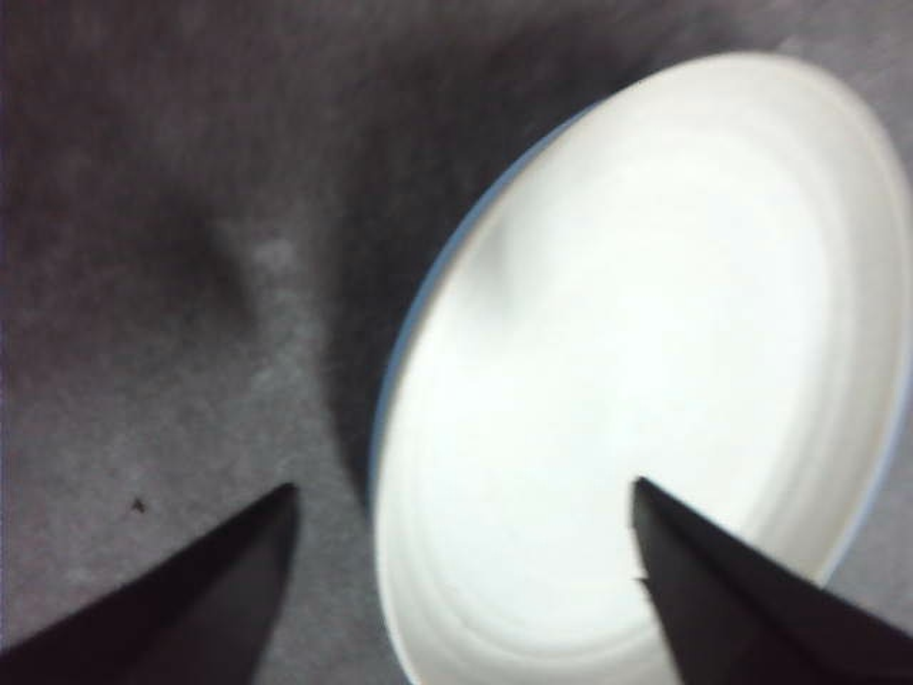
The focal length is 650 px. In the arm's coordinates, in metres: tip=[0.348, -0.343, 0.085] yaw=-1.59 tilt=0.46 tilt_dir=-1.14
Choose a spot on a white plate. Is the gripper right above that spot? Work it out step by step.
White plate: at (671, 306)
Where the gripper would land: (401, 437)
Gap right in the picture ≈ 0.086 m
Gap up in the picture ≈ 0.028 m
Picture right, in the arm's axes = (cos(yaw), sin(yaw)) = (cos(-1.59), sin(-1.59)) = (-0.019, -1.000)
Picture up, in the arm's axes = (-sin(yaw), cos(yaw)) = (1.000, -0.019)
Move = gap right · picture right + gap up · picture up = 0.086 · (-0.019, -1.000) + 0.028 · (1.000, -0.019) = (0.026, -0.087) m
Target = tip + move = (0.348, -0.343) + (0.026, -0.087) = (0.374, -0.430) m
Length of the move = √(0.026² + (-0.087)²) = 0.091 m
Lined up (within 0.02 m)? 0.091 ≥ 0.02, so no
